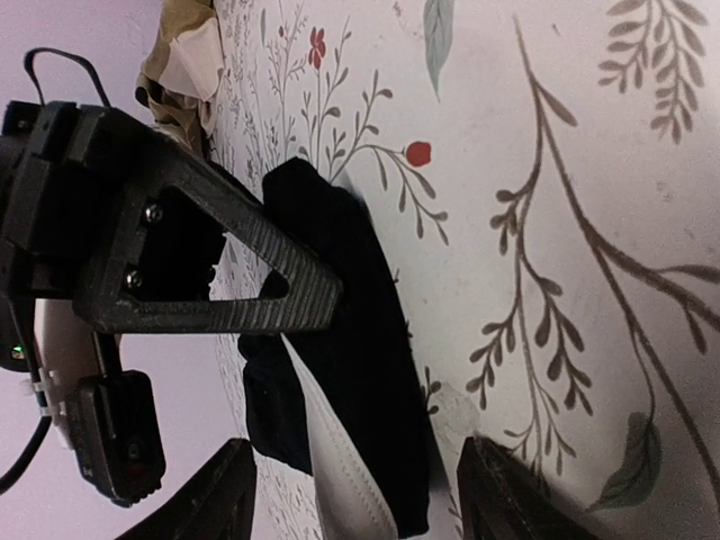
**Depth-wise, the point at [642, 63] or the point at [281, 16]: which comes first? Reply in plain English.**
Out of the point at [642, 63] and the point at [281, 16], closest to the camera is the point at [642, 63].

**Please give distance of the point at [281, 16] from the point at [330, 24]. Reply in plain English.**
The point at [330, 24] lies at a distance from the point at [281, 16] of about 6.0cm.

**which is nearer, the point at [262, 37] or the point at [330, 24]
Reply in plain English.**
In this photo, of the point at [262, 37] and the point at [330, 24], the one closer to the camera is the point at [330, 24].

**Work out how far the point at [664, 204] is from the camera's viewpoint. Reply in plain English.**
The distance from the camera to the point at [664, 204] is 4.7cm.

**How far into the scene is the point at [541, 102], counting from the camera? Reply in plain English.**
The point at [541, 102] appears at a camera distance of 6.3cm.

